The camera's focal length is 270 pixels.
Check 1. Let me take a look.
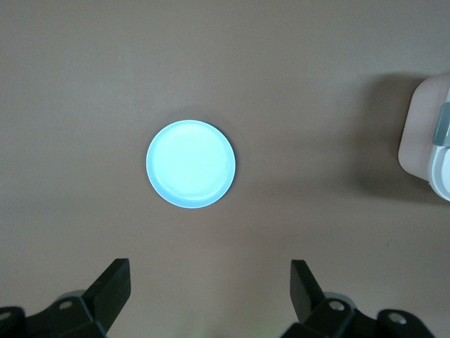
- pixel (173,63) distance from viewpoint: 21.5in
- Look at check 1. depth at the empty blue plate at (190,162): 22.9in
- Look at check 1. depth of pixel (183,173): 23.1in
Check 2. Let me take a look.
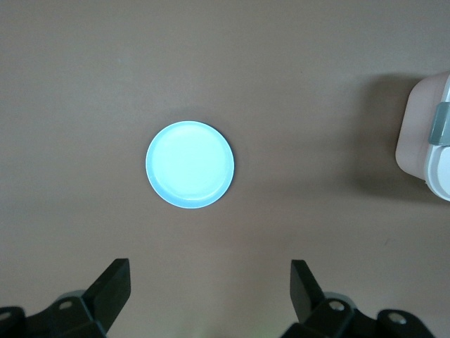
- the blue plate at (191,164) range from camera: 23.1in
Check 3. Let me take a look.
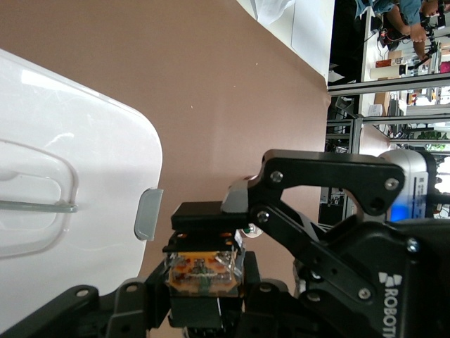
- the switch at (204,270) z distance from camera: 4.8in
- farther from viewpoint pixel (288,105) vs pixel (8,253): pixel (288,105)
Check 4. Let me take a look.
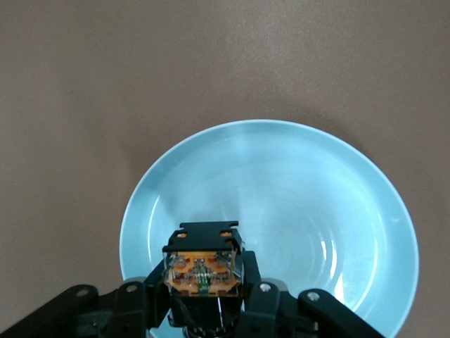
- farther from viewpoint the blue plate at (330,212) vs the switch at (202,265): the blue plate
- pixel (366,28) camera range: 6.2in
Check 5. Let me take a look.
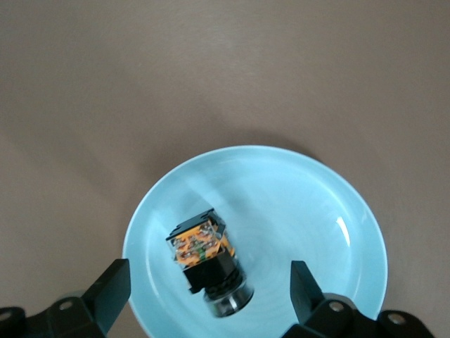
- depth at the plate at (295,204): 7.8in
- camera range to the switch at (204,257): 7.2in
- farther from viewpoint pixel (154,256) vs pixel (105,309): pixel (154,256)
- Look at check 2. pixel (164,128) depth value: 22.8in
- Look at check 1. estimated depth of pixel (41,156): 23.4in
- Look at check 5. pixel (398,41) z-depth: 7.0in
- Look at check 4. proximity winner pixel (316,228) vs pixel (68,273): pixel (316,228)
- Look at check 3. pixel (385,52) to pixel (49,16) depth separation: 65.7in
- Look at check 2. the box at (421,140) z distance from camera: 18.4in
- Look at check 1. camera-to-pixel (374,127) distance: 22.0in
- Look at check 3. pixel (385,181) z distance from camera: 4.7in
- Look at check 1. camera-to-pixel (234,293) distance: 25.5in
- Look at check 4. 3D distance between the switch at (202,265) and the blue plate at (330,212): 3.7in
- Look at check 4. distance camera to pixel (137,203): 7.2in
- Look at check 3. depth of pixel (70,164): 10.2in
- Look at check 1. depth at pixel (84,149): 23.1in
